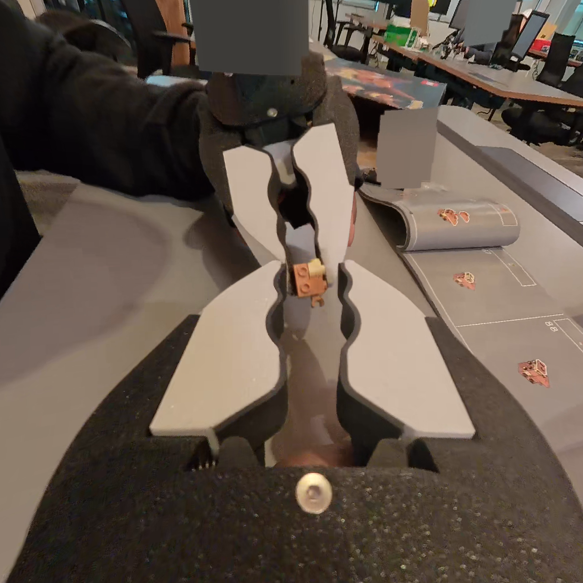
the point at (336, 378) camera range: 7.8 inches.
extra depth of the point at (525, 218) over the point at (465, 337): 5.6 inches.
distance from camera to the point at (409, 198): 13.2 inches.
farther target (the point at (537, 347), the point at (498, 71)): The point at (498, 71).
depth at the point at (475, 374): 2.9 inches.
